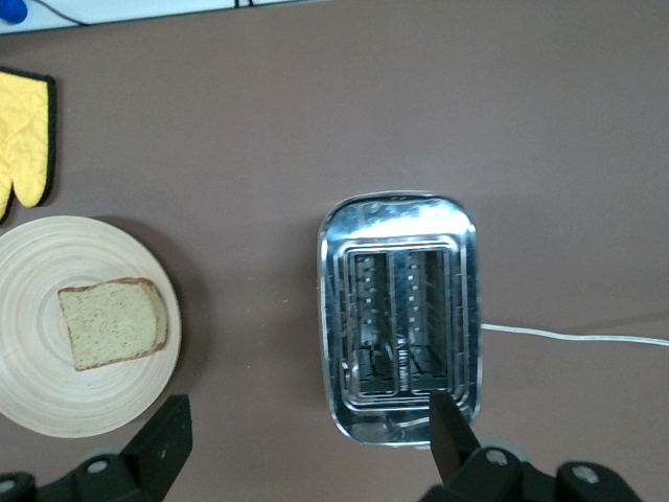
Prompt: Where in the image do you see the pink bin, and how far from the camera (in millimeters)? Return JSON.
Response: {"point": null, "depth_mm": null}

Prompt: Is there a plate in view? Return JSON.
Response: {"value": true}

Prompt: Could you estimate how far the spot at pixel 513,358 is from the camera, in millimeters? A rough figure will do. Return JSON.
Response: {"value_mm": 563}

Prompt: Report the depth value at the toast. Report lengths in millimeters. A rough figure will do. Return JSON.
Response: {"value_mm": 544}

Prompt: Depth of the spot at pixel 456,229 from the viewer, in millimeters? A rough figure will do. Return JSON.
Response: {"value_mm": 378}

